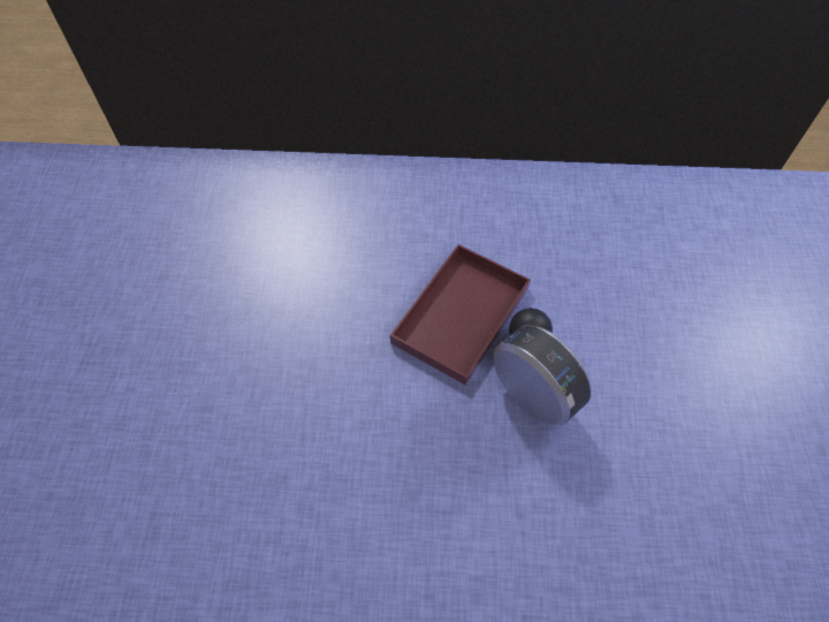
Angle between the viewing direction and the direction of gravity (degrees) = 32
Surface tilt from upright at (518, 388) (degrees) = 0
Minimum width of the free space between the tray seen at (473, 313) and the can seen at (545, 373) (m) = 0.02
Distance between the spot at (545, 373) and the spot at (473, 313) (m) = 0.14
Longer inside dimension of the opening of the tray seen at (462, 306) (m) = 0.12
